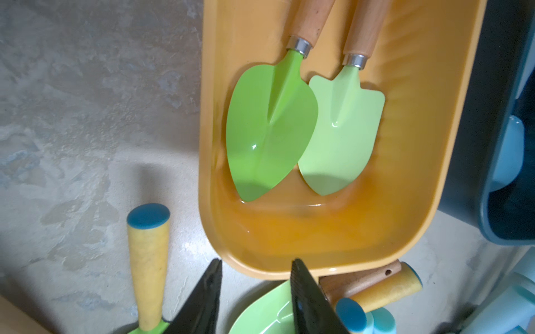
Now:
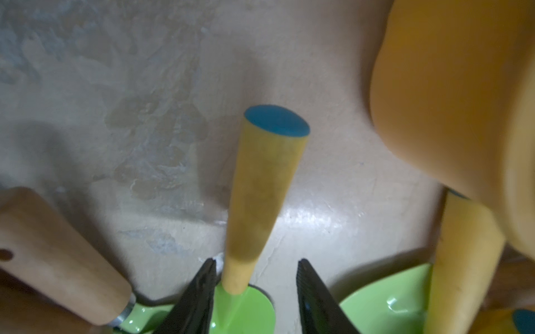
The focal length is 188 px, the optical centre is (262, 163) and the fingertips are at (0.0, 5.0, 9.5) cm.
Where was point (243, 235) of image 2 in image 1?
[139, 286]
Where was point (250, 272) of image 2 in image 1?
[158, 312]
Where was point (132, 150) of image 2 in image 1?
[62, 237]
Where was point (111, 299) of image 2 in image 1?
out of view
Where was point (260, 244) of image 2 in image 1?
[156, 288]
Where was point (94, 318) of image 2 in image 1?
out of view
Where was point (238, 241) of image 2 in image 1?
[138, 291]
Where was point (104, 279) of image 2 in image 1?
out of view
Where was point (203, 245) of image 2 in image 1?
[124, 296]
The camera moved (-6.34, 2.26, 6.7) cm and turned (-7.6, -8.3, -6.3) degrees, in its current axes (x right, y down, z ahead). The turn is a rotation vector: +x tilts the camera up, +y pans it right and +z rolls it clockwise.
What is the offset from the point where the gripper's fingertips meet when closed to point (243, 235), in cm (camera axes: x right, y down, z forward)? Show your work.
Match in image 1: (139, 286)
Lens distortion: small
With the camera's turn undone = (139, 286) rotated by (7.6, 8.3, 6.3) degrees = (172, 235)
Parallax in x = 172 - 243 = -71 px
Pixels from centre = 172 - 262 = -90 px
Depth = (focal length * move right - pixels from centre * move ahead) / parallax = (188 * (-6.34) - (-90) * 6.7) / (-71) = (-1191.92 - (-603)) / (-71) = -588.92 / (-71) = 8.3 cm
Right of the camera ~ -0.8 cm
Down from the camera ~ 3.0 cm
From the fingertips = (right, down, depth) - fingertips = (-0.8, 3.0, 8.3) - (0.0, 5.0, 9.5) = (-0.8, -2.0, -1.2) cm
Would closing now pinch that exact spot? no
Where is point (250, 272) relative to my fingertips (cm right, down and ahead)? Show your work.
Match in image 1: (158, 312)
Lens distortion: small
With the camera's turn undone = (158, 312) rotated by (7.6, 8.3, 6.3) degrees = (186, 258)
Parallax in x = 186 - 250 = -64 px
Pixels from centre = 186 - 262 = -76 px
Depth = (focal length * move right - pixels from centre * move ahead) / parallax = (188 * (-6.34) - (-76) * 6.7) / (-64) = (-1191.92 - (-509.2)) / (-64) = -682.72 / (-64) = 10.7 cm
Right of the camera ~ -0.7 cm
Down from the camera ~ 5.9 cm
From the fingertips = (right, down, depth) - fingertips = (-0.7, 5.9, 10.7) - (0.0, 5.0, 9.5) = (-0.7, 0.9, 1.2) cm
Would closing now pinch that exact spot? maybe
